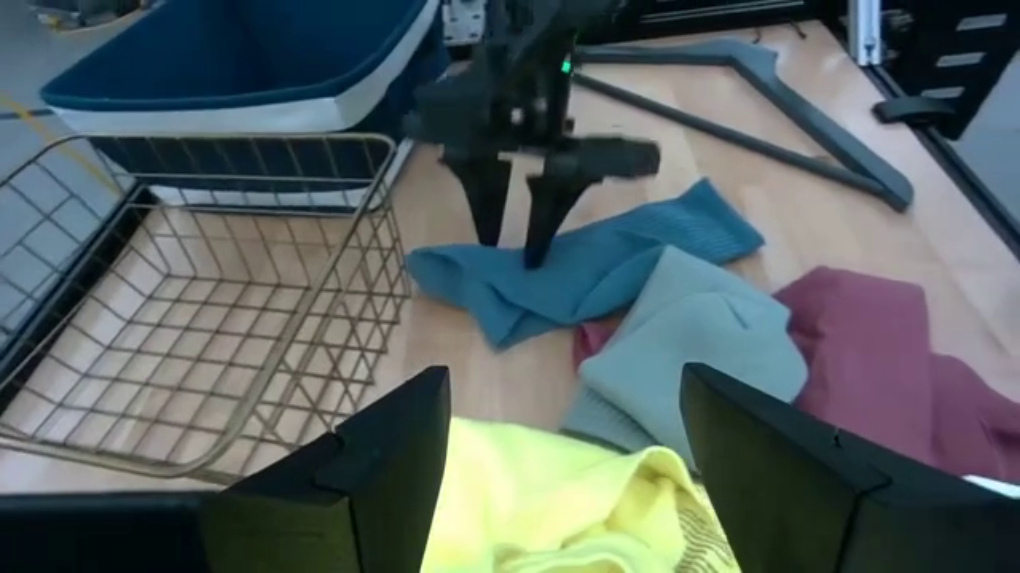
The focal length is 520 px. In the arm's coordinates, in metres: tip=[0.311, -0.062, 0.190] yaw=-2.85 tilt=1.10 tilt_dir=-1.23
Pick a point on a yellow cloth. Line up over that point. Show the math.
Yellow cloth: pixel (557, 510)
Where the gripper would land: (572, 548)
Error right in the picture ≈ -0.005 m
Error up in the picture ≈ 0.017 m
Picture right, in the arm's axes = (cos(yaw), sin(yaw)) = (cos(-2.85), sin(-2.85)) = (-0.958, -0.287)
Picture up, in the arm's axes = (-sin(yaw), cos(yaw)) = (0.287, -0.958)
Move = error right · picture right + error up · picture up = -0.005 · (-0.958, -0.287) + 0.017 · (0.287, -0.958) = (0.010, -0.015) m
Target = tip + move = (0.311, -0.062) + (0.010, -0.015) = (0.321, -0.077) m
Distance to move = √(0.010² + (-0.015)²) = 0.018 m
Already lined up (within 0.02 m)? 0.018 < 0.02, so yes
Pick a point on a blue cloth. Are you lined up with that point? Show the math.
Blue cloth: pixel (590, 272)
Where the gripper would land: (572, 548)
Error right in the picture ≈ 0.026 m
Error up in the picture ≈ 0.186 m
Picture right, in the arm's axes = (cos(yaw), sin(yaw)) = (cos(-2.85), sin(-2.85)) = (-0.958, -0.287)
Picture up, in the arm's axes = (-sin(yaw), cos(yaw)) = (0.287, -0.958)
Move = error right · picture right + error up · picture up = 0.026 · (-0.958, -0.287) + 0.186 · (0.287, -0.958) = (0.028, -0.186) m
Target = tip + move = (0.311, -0.062) + (0.028, -0.186) = (0.339, -0.248) m
Distance to move = √(0.028² + (-0.186)²) = 0.188 m
Lined up (within 0.02 m)? 0.188 ≥ 0.02, so no
